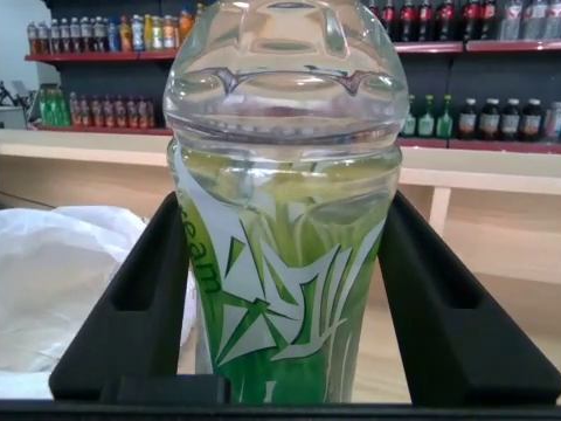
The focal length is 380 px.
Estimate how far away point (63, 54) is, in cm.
211.9
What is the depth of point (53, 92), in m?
2.177
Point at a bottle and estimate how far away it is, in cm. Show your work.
Position in the image: (510, 115)
Endpoints: (510, 98), (510, 140)
Apparent span = 140 - 98 = 42 px
Physical span ≈ 19.7 cm
Distance = focal length · physical span / apparent span = 380 · 19.7 / 42 = 178.2 cm
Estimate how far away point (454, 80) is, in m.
1.840
